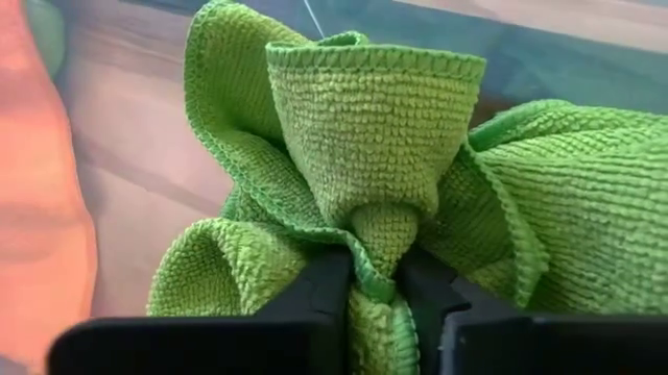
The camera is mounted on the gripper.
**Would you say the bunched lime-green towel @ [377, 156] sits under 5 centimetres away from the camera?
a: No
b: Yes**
a

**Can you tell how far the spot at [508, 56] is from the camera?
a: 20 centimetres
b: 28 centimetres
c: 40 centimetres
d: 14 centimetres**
d

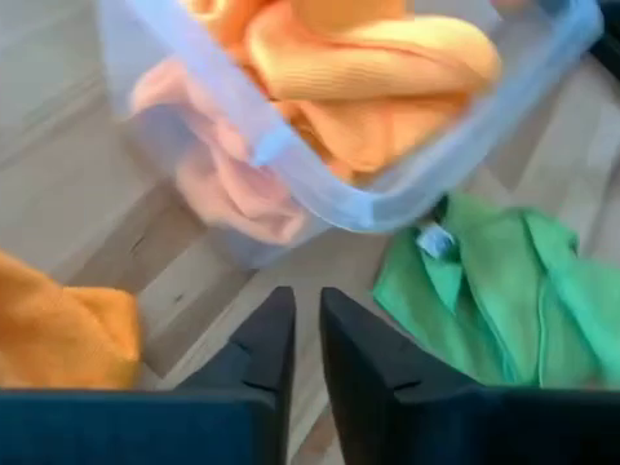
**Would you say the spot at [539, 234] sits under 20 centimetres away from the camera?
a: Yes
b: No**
b

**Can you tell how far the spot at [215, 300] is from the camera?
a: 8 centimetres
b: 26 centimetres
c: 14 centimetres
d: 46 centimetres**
b

